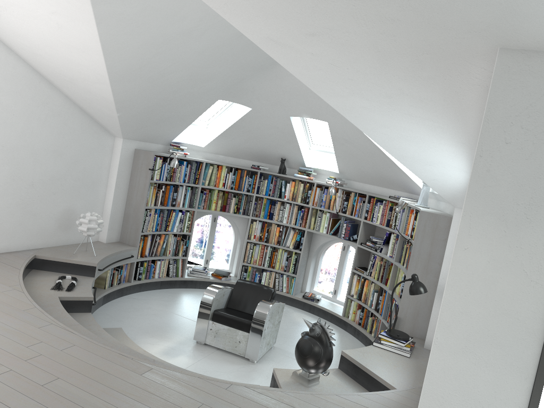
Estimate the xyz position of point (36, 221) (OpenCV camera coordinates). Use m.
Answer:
(-2.81, 0.38, 5.61)

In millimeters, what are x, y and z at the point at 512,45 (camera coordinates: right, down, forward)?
(1279, -764, 2500)

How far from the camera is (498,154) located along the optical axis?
254 cm

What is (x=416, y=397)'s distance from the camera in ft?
12.1

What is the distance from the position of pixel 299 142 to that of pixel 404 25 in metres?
4.61

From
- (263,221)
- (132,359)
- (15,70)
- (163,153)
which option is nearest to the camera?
(132,359)

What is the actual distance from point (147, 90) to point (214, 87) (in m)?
0.88

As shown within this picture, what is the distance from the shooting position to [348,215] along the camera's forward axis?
23.3 ft

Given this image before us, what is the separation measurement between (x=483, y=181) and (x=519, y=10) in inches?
34.5

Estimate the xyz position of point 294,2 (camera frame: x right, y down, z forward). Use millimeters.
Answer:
(130, -1103, 2772)

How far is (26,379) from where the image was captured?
2.93 m

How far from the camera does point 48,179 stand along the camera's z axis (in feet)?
18.5

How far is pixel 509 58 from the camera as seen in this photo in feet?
8.27

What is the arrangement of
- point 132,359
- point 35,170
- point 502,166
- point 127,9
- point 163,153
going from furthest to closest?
point 163,153 → point 35,170 → point 127,9 → point 132,359 → point 502,166

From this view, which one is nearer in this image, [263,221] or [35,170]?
[35,170]

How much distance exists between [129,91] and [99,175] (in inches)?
66.2

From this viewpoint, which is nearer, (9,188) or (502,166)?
(502,166)

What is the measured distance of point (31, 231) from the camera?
5577 millimetres

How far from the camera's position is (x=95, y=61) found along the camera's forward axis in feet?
14.7

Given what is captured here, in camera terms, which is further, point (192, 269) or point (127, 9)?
point (192, 269)

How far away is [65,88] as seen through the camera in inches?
213

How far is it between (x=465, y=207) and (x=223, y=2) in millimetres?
1928

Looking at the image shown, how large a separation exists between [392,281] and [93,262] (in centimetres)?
373
